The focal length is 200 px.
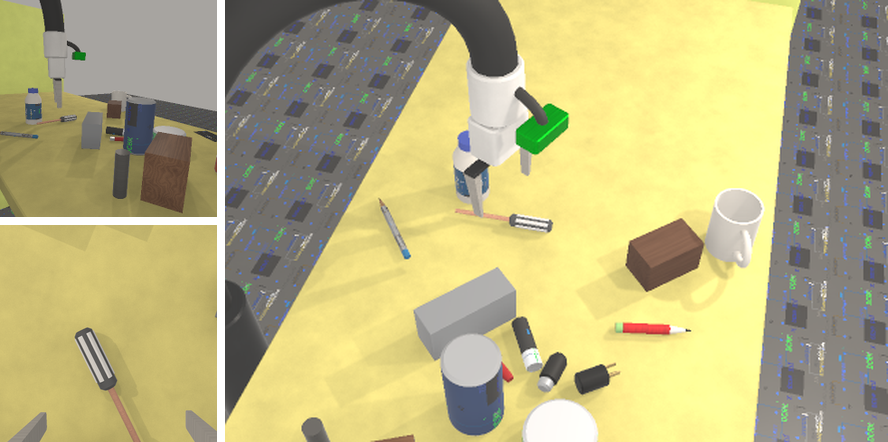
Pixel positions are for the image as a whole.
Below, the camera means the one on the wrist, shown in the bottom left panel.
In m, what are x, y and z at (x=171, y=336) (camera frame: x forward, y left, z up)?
(0.200, -0.063, -0.003)

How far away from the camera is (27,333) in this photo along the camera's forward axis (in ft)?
0.660

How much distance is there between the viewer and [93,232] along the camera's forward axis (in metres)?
0.199

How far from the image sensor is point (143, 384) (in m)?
0.201

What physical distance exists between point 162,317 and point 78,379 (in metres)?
0.105

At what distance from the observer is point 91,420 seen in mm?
202

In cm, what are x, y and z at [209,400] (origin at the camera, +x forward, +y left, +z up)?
(20.1, -10.2, -6.7)

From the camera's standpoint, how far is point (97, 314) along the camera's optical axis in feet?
0.657

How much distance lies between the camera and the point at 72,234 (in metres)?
0.199

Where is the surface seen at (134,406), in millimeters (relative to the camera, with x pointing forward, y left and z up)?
(202, -26, -74)

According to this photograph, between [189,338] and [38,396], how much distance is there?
0.529 feet

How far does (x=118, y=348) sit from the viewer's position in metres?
0.201

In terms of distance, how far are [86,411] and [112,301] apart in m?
0.113

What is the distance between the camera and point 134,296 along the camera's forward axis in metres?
0.200

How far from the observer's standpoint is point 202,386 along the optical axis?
7.91 inches
